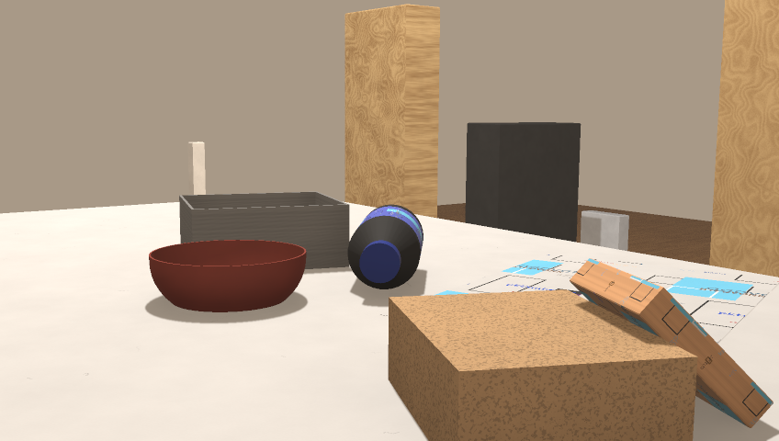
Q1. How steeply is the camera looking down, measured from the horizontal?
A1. 8°.

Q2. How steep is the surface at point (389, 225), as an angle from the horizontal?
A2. 33°.

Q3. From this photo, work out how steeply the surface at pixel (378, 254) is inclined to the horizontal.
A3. 90°.

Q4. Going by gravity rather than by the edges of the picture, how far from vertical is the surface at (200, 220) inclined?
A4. 0°.

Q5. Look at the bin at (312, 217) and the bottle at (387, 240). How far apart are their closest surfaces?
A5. 0.9 centimeters.

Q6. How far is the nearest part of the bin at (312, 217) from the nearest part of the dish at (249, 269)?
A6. 3.7 centimeters.

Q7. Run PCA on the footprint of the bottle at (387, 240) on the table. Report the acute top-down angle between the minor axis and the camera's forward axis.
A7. 86°.

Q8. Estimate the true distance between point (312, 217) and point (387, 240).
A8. 12.4 centimeters.

